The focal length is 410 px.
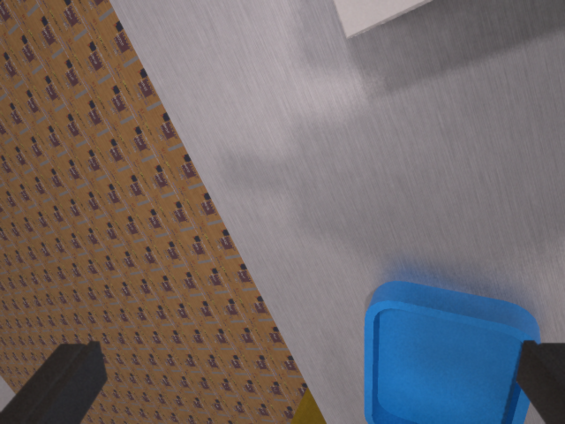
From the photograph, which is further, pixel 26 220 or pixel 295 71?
pixel 26 220

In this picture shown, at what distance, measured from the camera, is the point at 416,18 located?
0.197 metres

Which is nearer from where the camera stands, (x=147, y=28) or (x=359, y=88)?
(x=359, y=88)

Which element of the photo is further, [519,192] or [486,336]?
[486,336]

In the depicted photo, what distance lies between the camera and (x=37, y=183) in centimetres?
201.9

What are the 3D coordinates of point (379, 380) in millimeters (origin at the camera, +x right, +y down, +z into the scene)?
(76, 133, 320)

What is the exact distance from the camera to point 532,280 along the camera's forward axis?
23.2cm

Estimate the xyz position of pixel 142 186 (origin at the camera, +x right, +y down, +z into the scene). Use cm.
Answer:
(-58.4, -10.5, 169.3)

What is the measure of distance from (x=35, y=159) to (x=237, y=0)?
80.96 inches

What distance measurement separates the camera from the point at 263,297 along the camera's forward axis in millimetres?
338

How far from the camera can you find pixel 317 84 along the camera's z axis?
9.18 inches

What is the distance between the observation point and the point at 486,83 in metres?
0.197

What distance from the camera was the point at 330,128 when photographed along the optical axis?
24.2cm

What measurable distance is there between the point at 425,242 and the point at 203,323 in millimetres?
1853

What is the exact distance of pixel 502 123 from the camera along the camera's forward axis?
0.661ft

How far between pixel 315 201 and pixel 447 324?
0.119 m

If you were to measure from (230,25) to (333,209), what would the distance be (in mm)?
129
